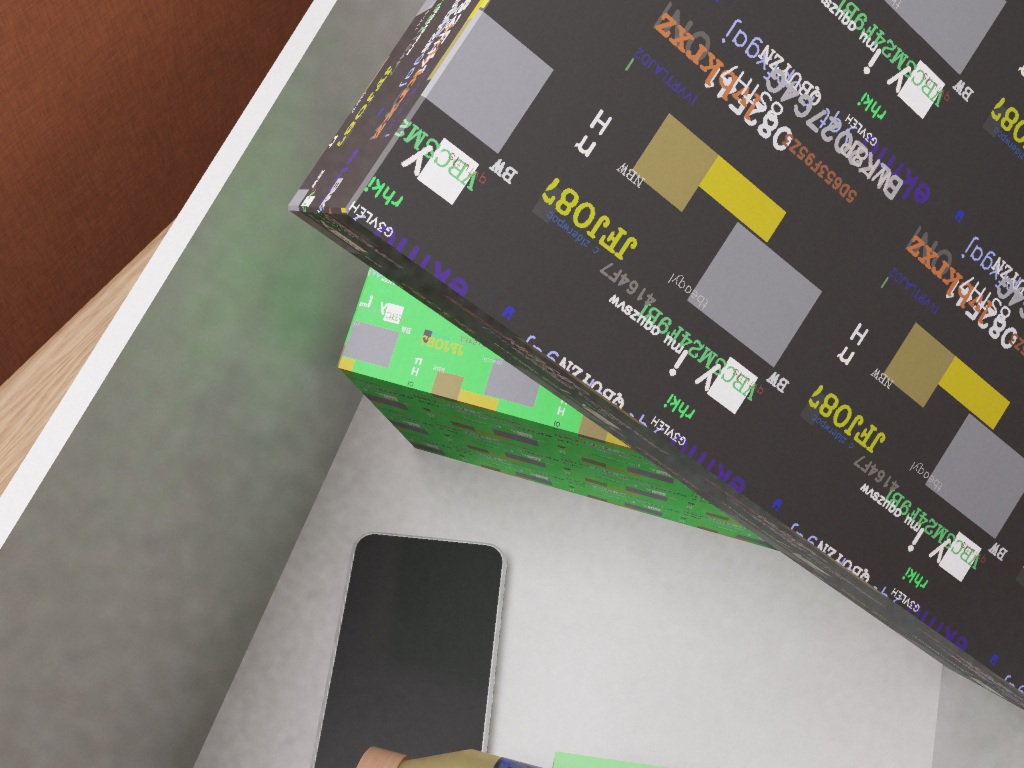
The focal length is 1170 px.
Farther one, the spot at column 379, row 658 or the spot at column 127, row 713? the spot at column 379, row 658
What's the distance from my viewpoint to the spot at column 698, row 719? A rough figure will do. 49 cm
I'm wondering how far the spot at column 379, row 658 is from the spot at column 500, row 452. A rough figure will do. 10 cm
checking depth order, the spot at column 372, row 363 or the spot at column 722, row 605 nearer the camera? the spot at column 372, row 363
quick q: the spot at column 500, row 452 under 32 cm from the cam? no
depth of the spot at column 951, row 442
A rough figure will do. 25 cm
